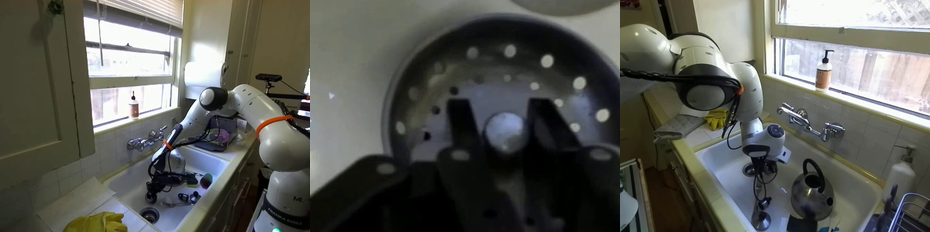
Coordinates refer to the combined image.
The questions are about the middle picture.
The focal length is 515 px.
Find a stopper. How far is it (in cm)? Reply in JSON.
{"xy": [506, 130], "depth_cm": 16.5}
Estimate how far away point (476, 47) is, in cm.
18.0
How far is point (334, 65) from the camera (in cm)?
17.1
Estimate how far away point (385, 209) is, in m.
0.113
